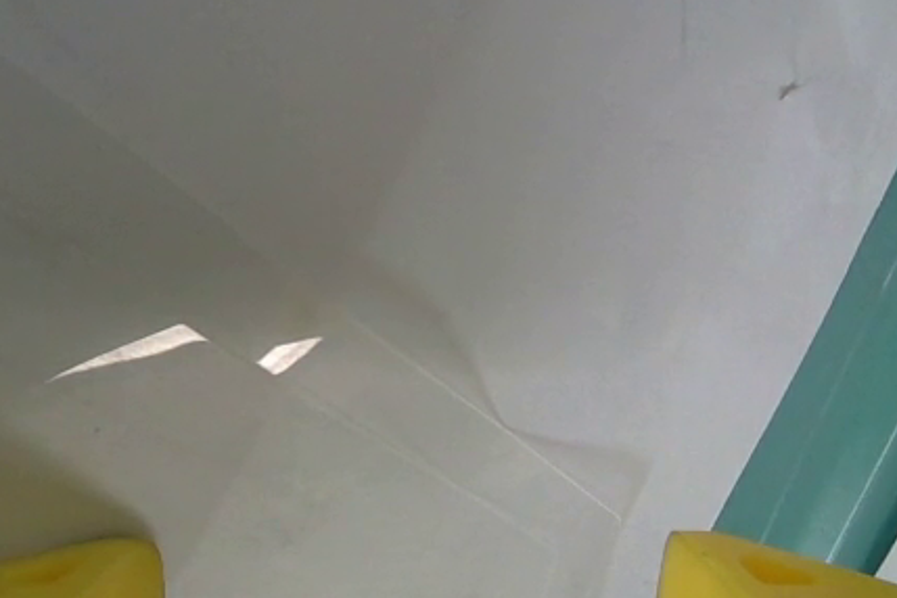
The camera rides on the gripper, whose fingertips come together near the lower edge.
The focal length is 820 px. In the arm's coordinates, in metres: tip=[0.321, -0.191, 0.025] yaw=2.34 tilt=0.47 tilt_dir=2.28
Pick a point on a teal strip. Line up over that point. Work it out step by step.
Teal strip: at (889, 381)
Where the gripper would land: (360, 513)
Gap right in the picture: about 0.106 m
Gap up in the picture: about -0.013 m (measured parallel to the ground, though from here the point appears above the landing spot)
Picture right, in the arm's axes = (cos(yaw), sin(yaw)) = (cos(2.34), sin(2.34)) = (-0.696, 0.718)
Picture up, in the arm's axes = (-sin(yaw), cos(yaw)) = (-0.718, -0.696)
Move = gap right * picture right + gap up * picture up = 0.106 * (-0.696, 0.718) + (-0.013) * (-0.718, -0.696) = (-0.064, 0.085) m
Target = tip + move = (0.321, -0.191) + (-0.064, 0.085) = (0.257, -0.106) m
Length of the move = sqrt((-0.064)^2 + 0.085^2) = 0.106 m
Lined up to begin with (within 0.02 m)? 0.106 >= 0.02, so no
